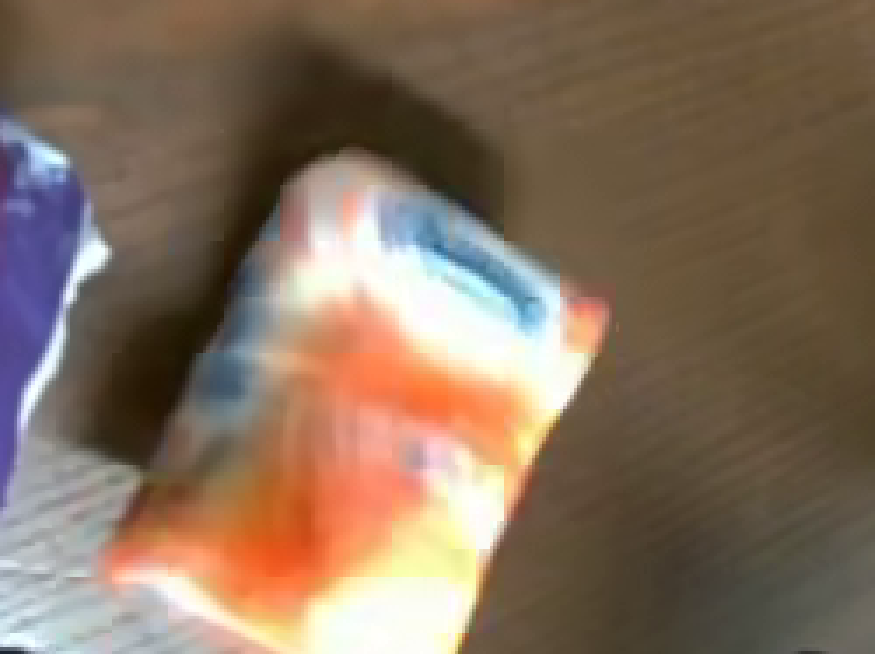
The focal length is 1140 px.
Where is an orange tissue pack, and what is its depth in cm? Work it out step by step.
Pixel: (397, 361)
Opposite edges: (264, 649), (468, 215)
Size in the image = √((468 − 264)² + (649 − 215)²) = 480 px
Real size ≈ 7.1 cm
Depth = focal length × real size / size in the image = 1140 × 7.1 / 480 = 16.9 cm
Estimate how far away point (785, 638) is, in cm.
28.2
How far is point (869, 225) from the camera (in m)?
0.26
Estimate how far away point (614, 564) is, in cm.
24.6
